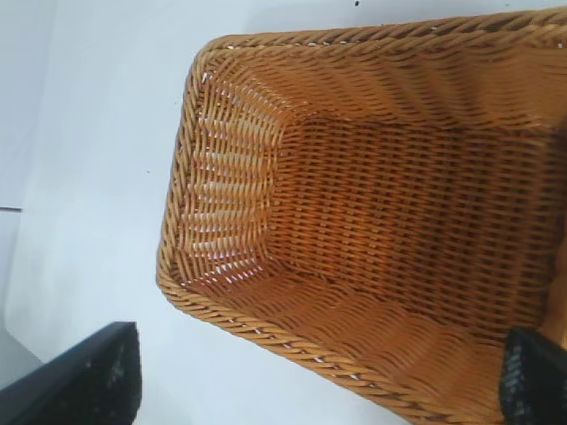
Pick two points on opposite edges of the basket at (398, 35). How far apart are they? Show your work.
Real size ≈ 18.6 cm
Edges: (396, 25), (396, 414)
Apparent size = 414 - 25 = 389 px
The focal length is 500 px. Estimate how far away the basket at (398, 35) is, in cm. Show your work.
Distance from the camera = focal length × real size / apparent size = 500 × 18.6 / 389 = 23.9 cm
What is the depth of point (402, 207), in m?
0.329
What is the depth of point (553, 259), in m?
0.273
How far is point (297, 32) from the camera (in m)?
0.294
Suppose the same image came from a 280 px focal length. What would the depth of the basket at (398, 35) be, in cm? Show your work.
Distance from the camera = focal length × real size / apparent size = 280 × 18.6 / 389 = 13.4 cm
